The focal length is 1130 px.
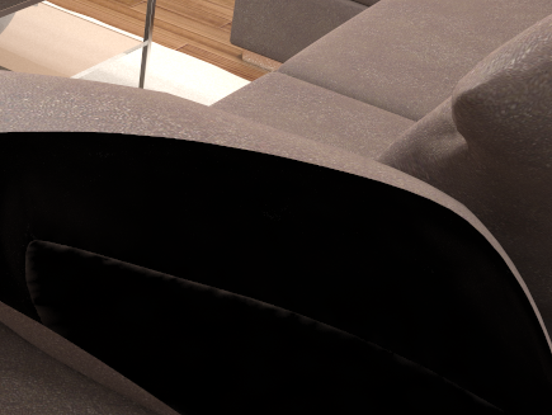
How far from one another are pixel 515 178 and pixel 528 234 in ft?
0.38

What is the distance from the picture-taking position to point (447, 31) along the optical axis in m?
2.21

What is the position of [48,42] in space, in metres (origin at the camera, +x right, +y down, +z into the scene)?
(-0.53, -0.39, 2.61)

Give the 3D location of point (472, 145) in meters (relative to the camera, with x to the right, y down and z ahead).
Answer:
(0.17, -0.05, 0.98)

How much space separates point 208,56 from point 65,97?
2412 millimetres

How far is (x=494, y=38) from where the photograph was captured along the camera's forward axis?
2.20 meters

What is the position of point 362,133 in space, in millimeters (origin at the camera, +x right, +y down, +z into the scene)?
(138, -119, 1810)

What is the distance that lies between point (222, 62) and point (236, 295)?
6.57ft

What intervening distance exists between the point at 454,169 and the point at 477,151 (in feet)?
0.36

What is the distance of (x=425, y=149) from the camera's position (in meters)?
1.15

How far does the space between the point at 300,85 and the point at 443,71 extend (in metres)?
0.29

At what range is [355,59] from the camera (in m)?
2.07

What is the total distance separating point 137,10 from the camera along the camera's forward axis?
353 cm

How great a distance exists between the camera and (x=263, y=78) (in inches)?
77.4

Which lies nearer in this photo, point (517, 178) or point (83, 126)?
point (83, 126)

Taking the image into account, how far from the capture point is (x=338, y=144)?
69.4 inches

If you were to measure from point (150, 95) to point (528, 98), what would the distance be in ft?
1.08

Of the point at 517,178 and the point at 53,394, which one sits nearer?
the point at 53,394

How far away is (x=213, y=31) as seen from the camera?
3482mm

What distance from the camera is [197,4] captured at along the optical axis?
365cm
